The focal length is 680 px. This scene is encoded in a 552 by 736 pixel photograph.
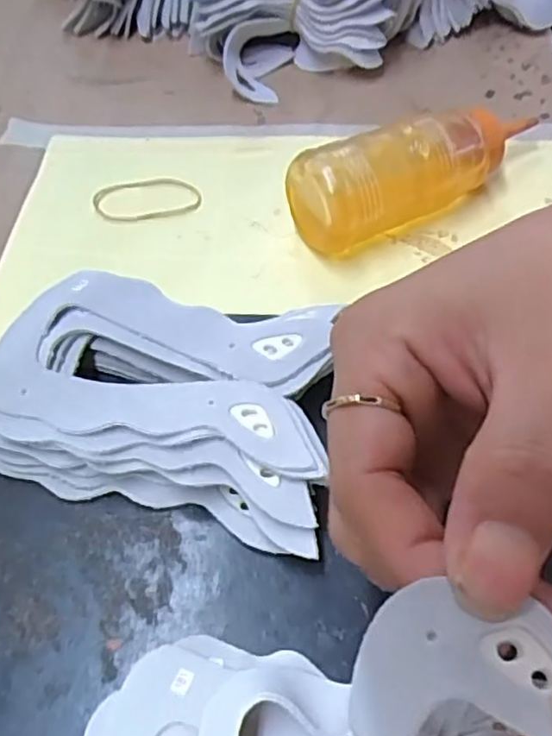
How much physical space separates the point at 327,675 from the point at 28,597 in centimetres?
10.6

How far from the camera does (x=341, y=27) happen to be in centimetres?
41.4

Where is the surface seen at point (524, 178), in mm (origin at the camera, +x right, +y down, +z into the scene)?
(139, -106, 384)

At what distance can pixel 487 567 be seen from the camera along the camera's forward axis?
126 millimetres

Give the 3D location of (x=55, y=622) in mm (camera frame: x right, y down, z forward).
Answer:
(-75, 87, 230)

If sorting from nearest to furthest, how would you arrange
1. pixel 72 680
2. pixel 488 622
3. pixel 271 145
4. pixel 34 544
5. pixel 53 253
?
pixel 488 622, pixel 72 680, pixel 34 544, pixel 53 253, pixel 271 145

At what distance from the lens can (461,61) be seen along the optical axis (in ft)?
1.463

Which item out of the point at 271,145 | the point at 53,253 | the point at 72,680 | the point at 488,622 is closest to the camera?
the point at 488,622

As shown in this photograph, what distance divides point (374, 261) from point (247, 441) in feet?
0.486

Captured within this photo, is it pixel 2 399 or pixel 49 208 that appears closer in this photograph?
pixel 2 399

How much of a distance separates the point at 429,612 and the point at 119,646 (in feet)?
0.446

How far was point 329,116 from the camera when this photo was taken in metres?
0.424

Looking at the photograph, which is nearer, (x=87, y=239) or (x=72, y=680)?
(x=72, y=680)

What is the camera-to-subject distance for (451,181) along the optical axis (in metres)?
0.352

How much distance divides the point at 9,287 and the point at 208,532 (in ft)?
0.590

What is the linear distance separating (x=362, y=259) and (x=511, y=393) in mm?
214

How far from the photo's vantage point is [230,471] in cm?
23.6

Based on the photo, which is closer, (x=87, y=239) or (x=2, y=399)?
(x=2, y=399)

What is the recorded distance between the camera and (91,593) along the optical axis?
0.772 feet

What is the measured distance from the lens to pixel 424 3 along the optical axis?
44.9 cm

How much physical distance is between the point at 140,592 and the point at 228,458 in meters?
0.056

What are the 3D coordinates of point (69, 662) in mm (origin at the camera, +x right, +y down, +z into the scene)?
(-69, 98, 223)

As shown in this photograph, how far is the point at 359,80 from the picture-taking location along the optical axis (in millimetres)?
435
